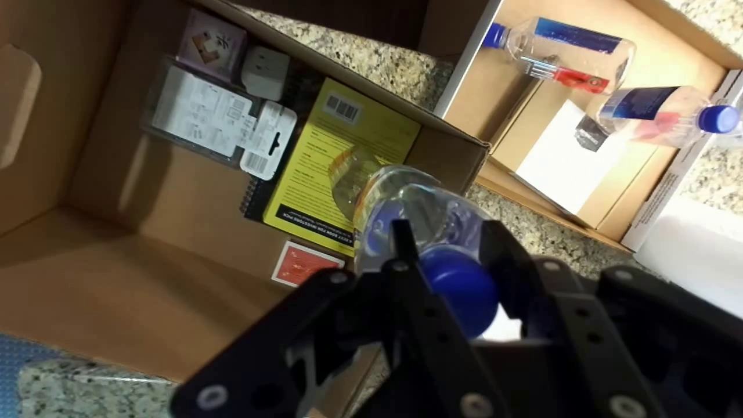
What would a ruler say the FIJI-labelled bottle at pixel (573, 56) is, lengthwise? A rough figure will do.
=> It's 18 cm long.
